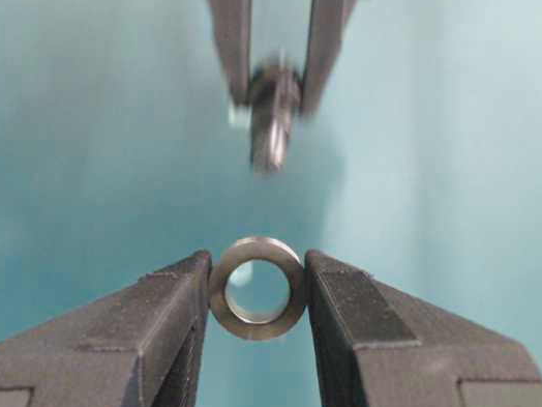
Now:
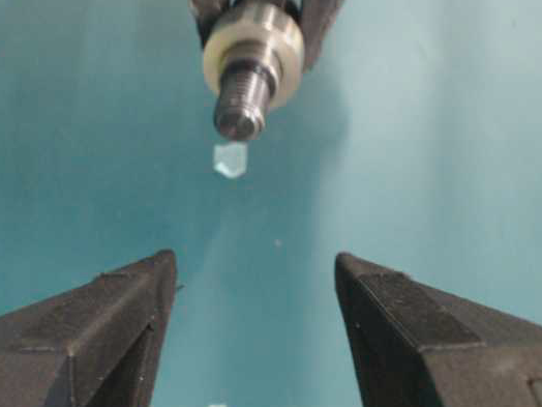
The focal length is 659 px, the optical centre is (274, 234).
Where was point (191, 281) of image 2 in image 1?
[214, 357]
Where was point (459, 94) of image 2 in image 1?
[441, 189]
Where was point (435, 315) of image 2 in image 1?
on the gripper
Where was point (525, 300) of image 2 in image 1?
hidden
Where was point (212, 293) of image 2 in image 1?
[233, 368]
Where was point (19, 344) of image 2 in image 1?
on the gripper
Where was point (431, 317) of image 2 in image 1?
on the gripper
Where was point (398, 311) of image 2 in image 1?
on the gripper
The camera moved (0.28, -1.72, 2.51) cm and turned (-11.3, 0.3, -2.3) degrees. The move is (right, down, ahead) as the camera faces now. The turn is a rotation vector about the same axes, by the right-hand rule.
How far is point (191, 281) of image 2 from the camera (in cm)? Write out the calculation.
Match in image 1: (214, 357)
Lens distortion: small
With the camera's turn undone = (214, 357) rotated by (11.3, -0.3, 2.3) degrees = (209, 223)
Parallax in y = 223 - 281 = -58 px
Pixels from centre = 223 - 234 = -11 px
Depth = (focal length × move down - pixels from centre × move ahead) / parallax = (659 × (-1.72) - (-11) × 2.51) / (-58) = (-1133.48 - (-27.61)) / (-58) = -1105.87 / (-58) = 19.1 cm
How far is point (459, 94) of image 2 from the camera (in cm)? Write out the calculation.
Match in image 1: (441, 189)
Lens distortion: small
With the camera's turn undone = (441, 189) rotated by (11.3, -0.3, 2.3) degrees = (447, 62)
Parallax in y = 62 - 94 = -32 px
Pixels from centre = 62 - 234 = -172 px
Depth = (focal length × move down - pixels from centre × move ahead) / parallax = (659 × (-1.72) - (-172) × 2.51) / (-32) = (-1133.48 - (-431.72)) / (-32) = -701.76 / (-32) = 21.9 cm
